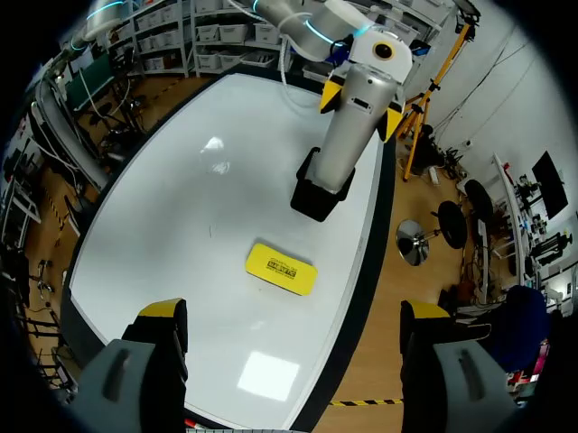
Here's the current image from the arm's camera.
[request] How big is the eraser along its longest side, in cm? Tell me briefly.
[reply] My estimate is 11.0 centimetres.
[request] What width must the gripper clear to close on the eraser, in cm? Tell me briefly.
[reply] It measures about 5.0 centimetres.
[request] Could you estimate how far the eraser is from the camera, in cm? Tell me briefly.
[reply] It's about 28.5 centimetres away.
